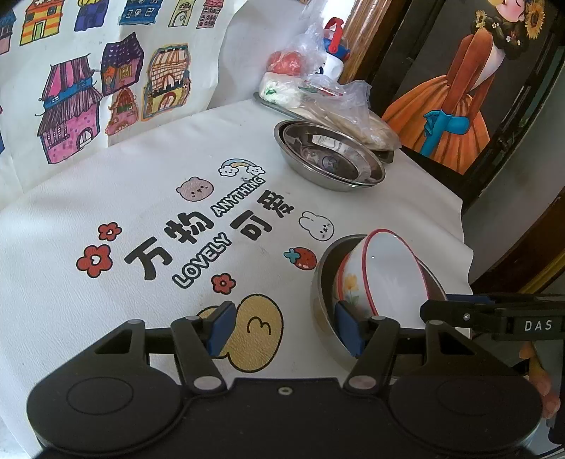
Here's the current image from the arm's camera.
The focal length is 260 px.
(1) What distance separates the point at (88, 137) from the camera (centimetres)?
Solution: 22 centimetres
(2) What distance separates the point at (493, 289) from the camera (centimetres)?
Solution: 80 centimetres
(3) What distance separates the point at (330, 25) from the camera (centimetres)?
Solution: 43 centimetres
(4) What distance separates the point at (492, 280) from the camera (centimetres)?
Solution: 82 centimetres
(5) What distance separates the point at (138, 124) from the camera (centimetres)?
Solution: 27 centimetres
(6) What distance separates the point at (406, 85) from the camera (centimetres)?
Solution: 72 centimetres
